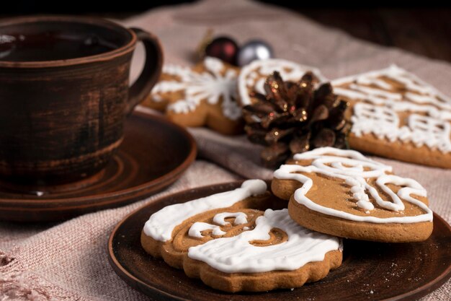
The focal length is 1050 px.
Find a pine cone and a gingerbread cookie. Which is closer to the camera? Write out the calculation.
Pine cone: at (295, 118), depth ~ 55.5 cm
Gingerbread cookie: at (239, 242), depth ~ 43.8 cm
Comparison: 43.8 < 55.5
Closer: gingerbread cookie
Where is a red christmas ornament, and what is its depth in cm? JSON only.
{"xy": [222, 49], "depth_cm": 74.0}
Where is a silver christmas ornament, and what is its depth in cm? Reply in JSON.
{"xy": [253, 52], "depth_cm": 73.8}
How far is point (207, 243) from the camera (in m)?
0.437
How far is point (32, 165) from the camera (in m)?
0.511
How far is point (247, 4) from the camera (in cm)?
88.9
